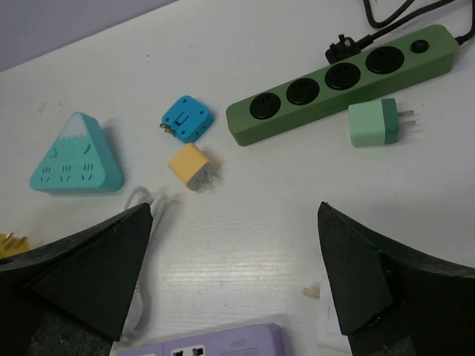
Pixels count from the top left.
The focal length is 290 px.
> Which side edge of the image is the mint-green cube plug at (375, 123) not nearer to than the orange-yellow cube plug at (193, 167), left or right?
Left.
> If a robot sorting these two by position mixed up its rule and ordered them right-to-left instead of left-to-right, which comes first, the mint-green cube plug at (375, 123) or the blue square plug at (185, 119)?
The mint-green cube plug.
